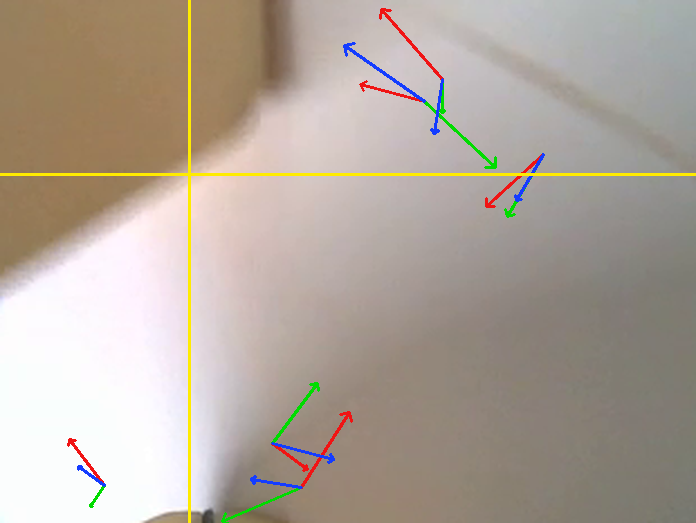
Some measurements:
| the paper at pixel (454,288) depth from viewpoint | 70 millimetres. |
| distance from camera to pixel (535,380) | 69 millimetres. |
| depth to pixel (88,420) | 103 millimetres. |
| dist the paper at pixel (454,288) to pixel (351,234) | 10 millimetres. |
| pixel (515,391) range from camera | 70 millimetres. |
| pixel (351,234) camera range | 74 millimetres. |
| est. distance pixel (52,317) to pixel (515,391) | 57 millimetres. |
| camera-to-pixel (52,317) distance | 102 millimetres. |
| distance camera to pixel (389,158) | 70 millimetres. |
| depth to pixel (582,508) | 70 millimetres. |
